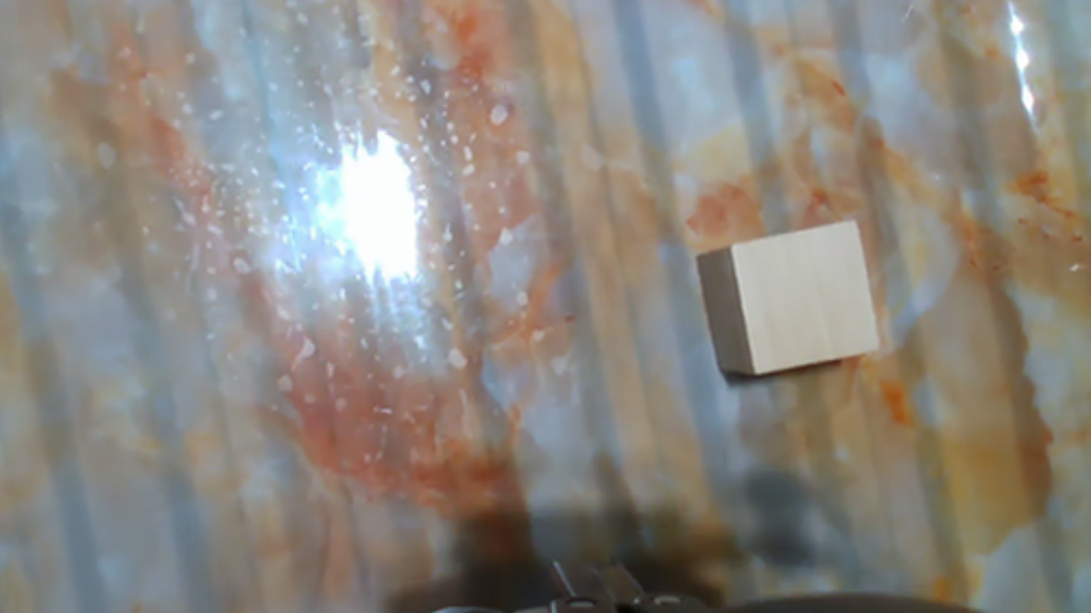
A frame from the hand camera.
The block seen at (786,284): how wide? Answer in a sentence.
The width across the block seen at (786,284) works out to 6.4 centimeters.

